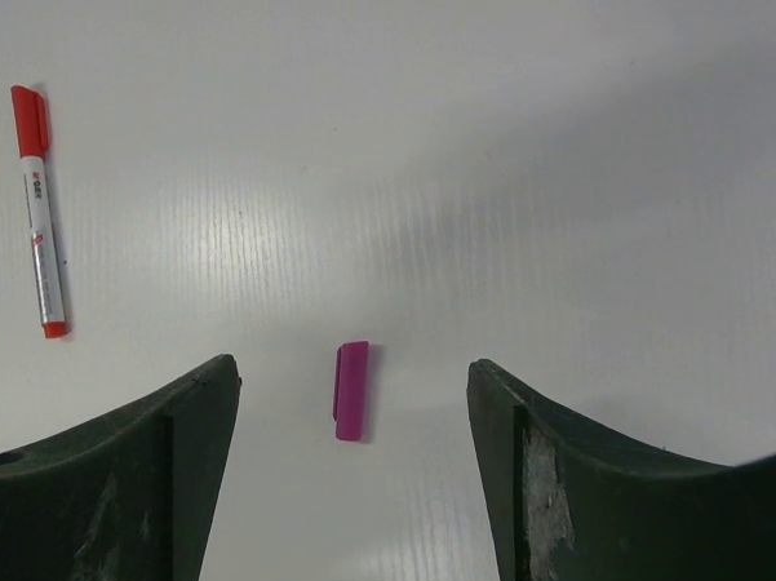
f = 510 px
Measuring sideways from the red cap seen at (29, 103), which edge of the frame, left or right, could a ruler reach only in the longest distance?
right
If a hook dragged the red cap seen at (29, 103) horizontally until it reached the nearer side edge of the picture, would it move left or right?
left
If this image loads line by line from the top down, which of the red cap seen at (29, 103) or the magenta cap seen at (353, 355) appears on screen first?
the red cap
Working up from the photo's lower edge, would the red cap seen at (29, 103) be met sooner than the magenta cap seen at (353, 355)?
no
